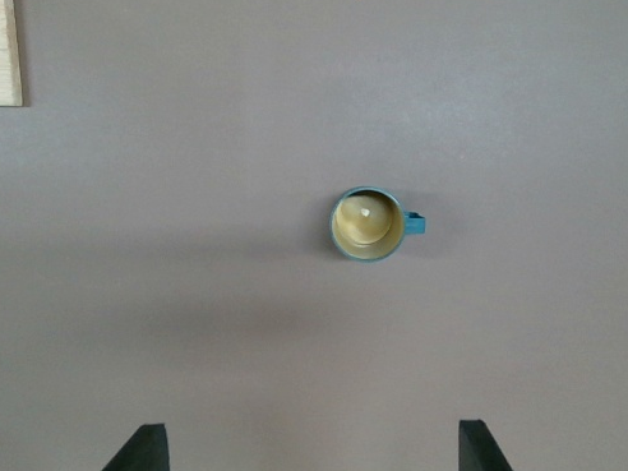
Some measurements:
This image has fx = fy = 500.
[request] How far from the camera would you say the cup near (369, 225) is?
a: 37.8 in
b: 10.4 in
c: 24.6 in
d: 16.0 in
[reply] c
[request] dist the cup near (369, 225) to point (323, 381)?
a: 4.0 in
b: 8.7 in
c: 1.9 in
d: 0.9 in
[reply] b
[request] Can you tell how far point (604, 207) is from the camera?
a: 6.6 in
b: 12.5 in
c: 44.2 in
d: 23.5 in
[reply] d
